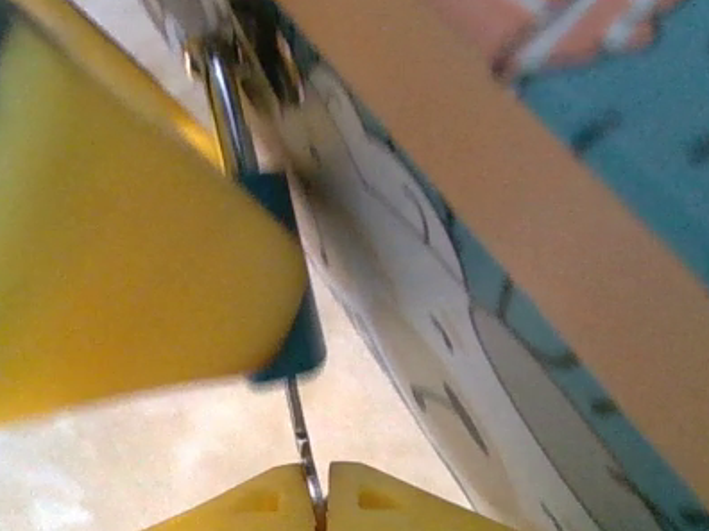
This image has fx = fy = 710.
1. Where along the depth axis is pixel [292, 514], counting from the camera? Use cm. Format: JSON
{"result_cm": 7.7}
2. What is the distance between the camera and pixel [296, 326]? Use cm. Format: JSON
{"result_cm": 8.2}
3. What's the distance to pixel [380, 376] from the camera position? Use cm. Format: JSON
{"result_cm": 14.3}
